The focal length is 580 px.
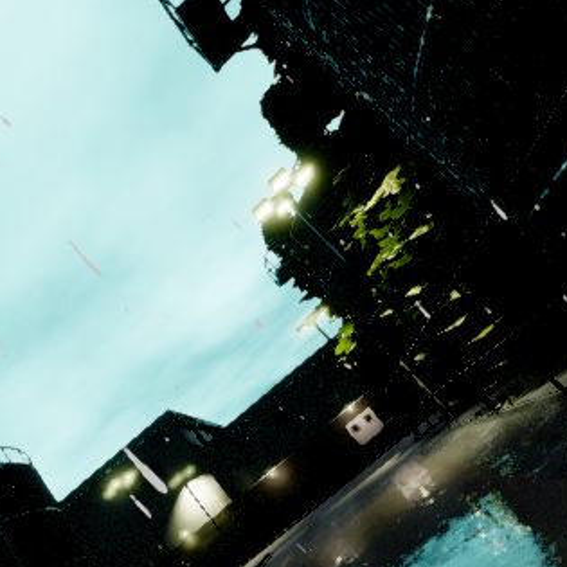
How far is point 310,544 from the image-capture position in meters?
23.3

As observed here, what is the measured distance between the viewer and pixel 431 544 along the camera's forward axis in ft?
28.8

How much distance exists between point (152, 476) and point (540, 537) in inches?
219

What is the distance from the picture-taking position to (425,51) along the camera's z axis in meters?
11.0

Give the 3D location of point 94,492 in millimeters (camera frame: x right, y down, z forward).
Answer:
(-18897, 20870, 52924)

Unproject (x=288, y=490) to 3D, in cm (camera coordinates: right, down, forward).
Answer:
(35, 2076, 5580)

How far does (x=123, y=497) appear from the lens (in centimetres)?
5302

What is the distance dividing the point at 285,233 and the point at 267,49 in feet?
64.2

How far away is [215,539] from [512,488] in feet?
159

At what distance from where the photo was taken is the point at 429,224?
712 inches

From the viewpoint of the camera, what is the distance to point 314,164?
22977mm

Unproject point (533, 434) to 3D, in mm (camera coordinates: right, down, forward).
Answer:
(4322, 2770, 10806)

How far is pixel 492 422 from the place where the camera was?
1639 centimetres

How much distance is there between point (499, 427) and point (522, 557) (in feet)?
30.3

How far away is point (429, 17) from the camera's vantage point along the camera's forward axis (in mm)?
10318

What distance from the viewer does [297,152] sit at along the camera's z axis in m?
23.0

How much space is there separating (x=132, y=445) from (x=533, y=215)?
49019 millimetres

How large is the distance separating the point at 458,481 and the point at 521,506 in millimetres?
5122
